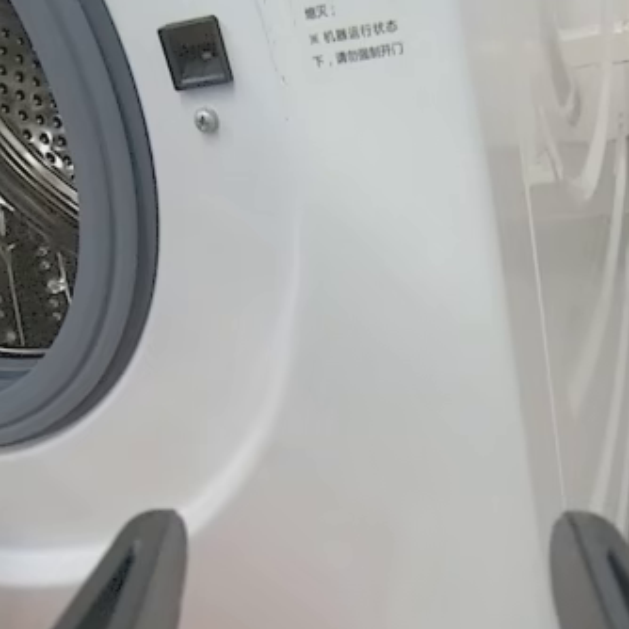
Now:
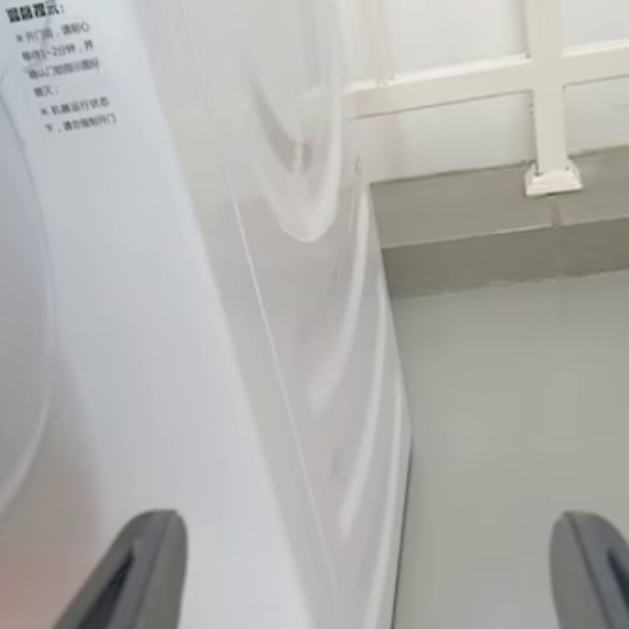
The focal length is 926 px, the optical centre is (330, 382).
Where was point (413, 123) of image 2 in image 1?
out of view
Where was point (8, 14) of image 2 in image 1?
out of view
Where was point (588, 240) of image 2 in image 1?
out of view
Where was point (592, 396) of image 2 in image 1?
out of view
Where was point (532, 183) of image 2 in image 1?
out of view
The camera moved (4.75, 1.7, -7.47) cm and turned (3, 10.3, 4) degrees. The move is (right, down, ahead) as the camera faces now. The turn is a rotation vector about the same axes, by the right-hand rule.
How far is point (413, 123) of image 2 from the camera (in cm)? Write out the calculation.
In image 1: out of view, so can't triangulate
Depth by eye ≈ 125.2 cm
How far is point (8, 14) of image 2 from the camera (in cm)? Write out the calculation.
In image 1: out of view, so can't triangulate
Depth by eye ≈ 32.9 cm
